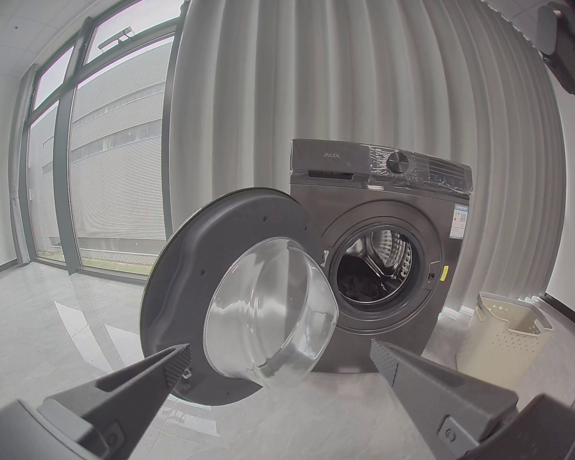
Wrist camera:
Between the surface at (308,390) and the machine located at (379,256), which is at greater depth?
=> The machine located at (379,256).
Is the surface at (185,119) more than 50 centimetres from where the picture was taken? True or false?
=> True.
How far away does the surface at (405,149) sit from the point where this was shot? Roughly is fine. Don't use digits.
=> Eighty-seven centimetres.
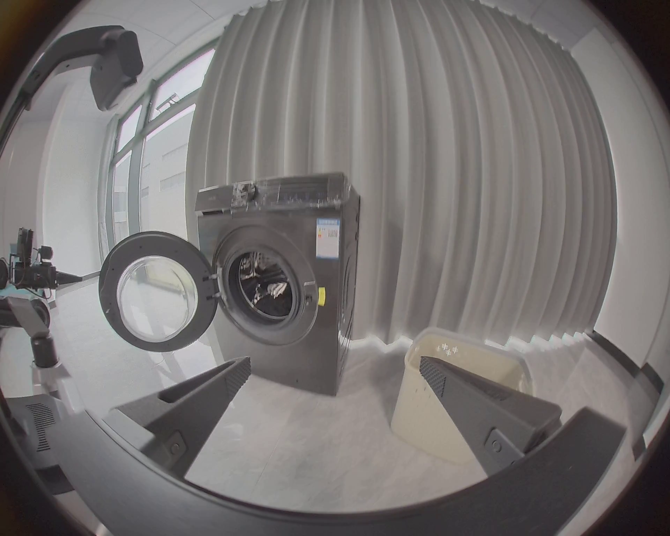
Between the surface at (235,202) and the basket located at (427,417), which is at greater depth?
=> The surface at (235,202).
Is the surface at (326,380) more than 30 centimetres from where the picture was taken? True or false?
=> True.
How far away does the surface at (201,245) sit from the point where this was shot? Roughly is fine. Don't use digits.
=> Sixty-two centimetres.
